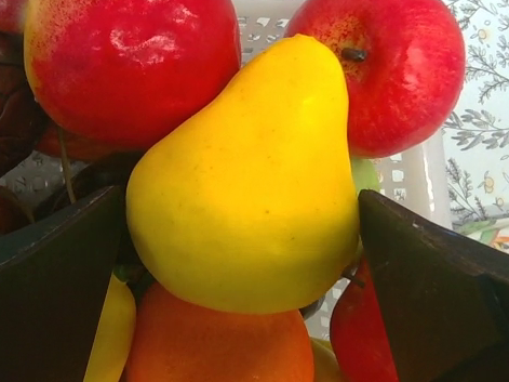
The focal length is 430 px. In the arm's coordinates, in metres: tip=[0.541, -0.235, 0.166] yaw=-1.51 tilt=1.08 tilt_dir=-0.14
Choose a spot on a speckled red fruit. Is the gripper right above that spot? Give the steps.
Speckled red fruit: at (128, 30)
Spot straight below the gripper: (239, 199)
Gap right in the picture: about -0.043 m
Gap up in the picture: about 0.046 m
Picture right, in the arm's axes = (cos(yaw), sin(yaw)) = (cos(-1.51), sin(-1.51)) = (0.061, -0.998)
Picture up, in the arm's axes = (-sin(yaw), cos(yaw)) = (0.998, 0.061)
Move = gap right * picture right + gap up * picture up = -0.043 * (0.061, -0.998) + 0.046 * (0.998, 0.061) = (0.043, 0.046) m
Target = tip + move = (0.541, -0.235) + (0.043, 0.046) = (0.584, -0.189) m
Length of the move = sqrt(0.043^2 + 0.046^2) = 0.063 m
Lined up (within 0.02 m)? 0.063 >= 0.02, so no
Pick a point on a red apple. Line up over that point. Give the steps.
Red apple: at (392, 63)
Spot straight below the gripper: (239, 199)
Gap right in the picture: about 0.052 m
Gap up in the picture: about 0.050 m
Picture right, in the arm's axes = (cos(yaw), sin(yaw)) = (cos(-1.51), sin(-1.51)) = (0.061, -0.998)
Picture up, in the arm's axes = (-sin(yaw), cos(yaw)) = (0.998, 0.061)
Move = gap right * picture right + gap up * picture up = 0.052 * (0.061, -0.998) + 0.050 * (0.998, 0.061) = (0.053, -0.049) m
Target = tip + move = (0.541, -0.235) + (0.053, -0.049) = (0.594, -0.284) m
Length of the move = sqrt(0.053^2 + (-0.049)^2) = 0.072 m
Lined up to begin with (within 0.02 m)? 0.072 >= 0.02, so no
